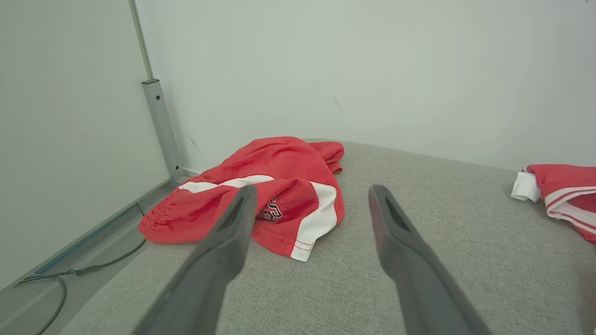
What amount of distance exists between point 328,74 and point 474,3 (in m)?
0.277

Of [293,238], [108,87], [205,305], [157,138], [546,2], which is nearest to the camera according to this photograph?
[205,305]

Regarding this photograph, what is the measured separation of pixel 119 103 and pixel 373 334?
725 millimetres

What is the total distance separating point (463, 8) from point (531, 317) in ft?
1.569

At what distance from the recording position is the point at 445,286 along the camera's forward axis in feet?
0.200

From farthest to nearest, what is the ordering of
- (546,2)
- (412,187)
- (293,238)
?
(546,2) > (412,187) > (293,238)

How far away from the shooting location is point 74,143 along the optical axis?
1.970 ft

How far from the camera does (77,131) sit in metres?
0.600

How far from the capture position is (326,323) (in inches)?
7.67

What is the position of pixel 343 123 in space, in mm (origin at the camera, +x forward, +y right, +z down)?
(626, 101, -98)

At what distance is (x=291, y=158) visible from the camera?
1.142 ft

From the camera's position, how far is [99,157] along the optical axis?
0.652 meters

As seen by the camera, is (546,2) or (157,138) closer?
(546,2)

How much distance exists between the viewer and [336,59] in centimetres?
57.9

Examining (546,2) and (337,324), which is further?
(546,2)

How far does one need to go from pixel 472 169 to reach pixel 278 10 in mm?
471

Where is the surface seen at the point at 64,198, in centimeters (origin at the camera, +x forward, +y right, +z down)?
(59.7, -49.3, 6.5)

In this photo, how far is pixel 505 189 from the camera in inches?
12.95

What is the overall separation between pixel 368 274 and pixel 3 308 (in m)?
0.733

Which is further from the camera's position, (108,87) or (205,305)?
(108,87)

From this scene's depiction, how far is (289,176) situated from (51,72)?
21.30 inches

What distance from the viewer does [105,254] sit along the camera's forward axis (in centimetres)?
68.3

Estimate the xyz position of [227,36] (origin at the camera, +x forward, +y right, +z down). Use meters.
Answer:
(0.645, -0.155, -0.290)
